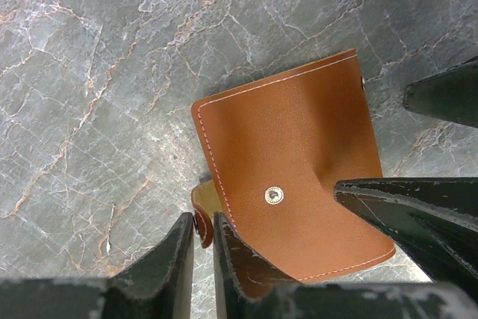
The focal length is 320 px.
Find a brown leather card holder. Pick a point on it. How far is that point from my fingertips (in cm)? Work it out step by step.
Where the fingertips would meet: at (202, 220), depth ≈ 14.9 cm
Brown leather card holder: at (286, 130), depth ≈ 14.3 cm
Forward = object depth - fingertip depth = 14.3 - 14.9 = -0.6 cm
Right of the fingertips ≈ 3.7 cm
Down from the fingertips ≈ -4.1 cm
Total distance = √(forward² + right² + down²) = √((-0.6)² + 3.7² + (-4.1)²) = 5.6 cm
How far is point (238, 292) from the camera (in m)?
0.062
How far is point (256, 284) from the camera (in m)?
0.073
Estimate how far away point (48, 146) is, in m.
0.183
